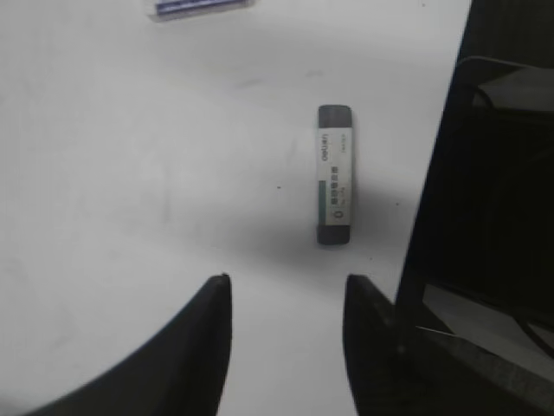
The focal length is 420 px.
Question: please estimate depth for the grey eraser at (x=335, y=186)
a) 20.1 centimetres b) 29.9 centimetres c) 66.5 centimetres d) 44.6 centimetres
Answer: a) 20.1 centimetres

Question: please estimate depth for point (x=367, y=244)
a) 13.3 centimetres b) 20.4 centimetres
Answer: b) 20.4 centimetres

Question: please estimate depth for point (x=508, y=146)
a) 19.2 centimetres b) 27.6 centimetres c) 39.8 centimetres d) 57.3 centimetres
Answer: c) 39.8 centimetres

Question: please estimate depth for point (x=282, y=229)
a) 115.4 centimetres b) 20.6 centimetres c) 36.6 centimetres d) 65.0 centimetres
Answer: b) 20.6 centimetres

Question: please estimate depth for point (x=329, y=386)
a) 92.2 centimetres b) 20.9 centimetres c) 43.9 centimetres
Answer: b) 20.9 centimetres

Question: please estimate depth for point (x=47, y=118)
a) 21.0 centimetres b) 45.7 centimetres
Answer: a) 21.0 centimetres

